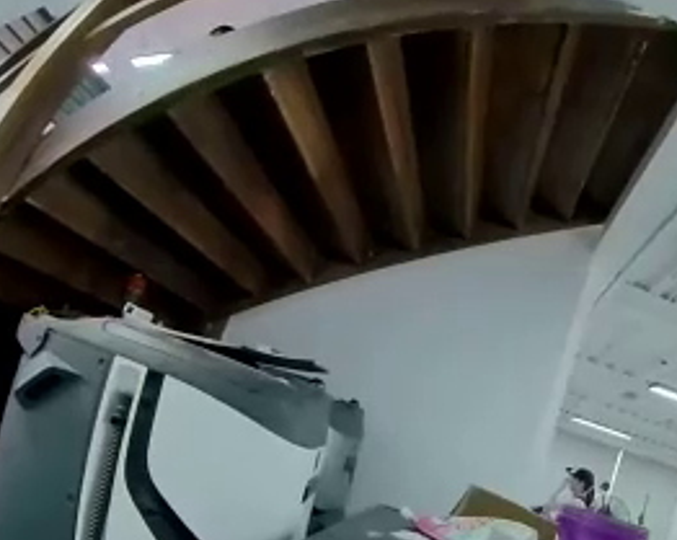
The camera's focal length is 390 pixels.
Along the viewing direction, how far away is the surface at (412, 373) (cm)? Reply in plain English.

The z-distance from the camera to the surface at (412, 373) is 180.1 cm.

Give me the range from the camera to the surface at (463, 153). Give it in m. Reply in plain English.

The surface at (463, 153) has a depth from the camera of 1.497 m.

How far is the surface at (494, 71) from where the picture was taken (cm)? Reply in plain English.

In camera coordinates, the surface at (494, 71) has a depth of 129.1 cm.

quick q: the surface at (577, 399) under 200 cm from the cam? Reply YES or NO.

NO

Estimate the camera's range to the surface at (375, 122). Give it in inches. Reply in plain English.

The range from the camera to the surface at (375, 122) is 53.7 in.

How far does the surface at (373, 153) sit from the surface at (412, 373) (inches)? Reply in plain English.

Measured in 3D, the distance from the surface at (412, 373) to the surface at (373, 153) is 37.7 in.

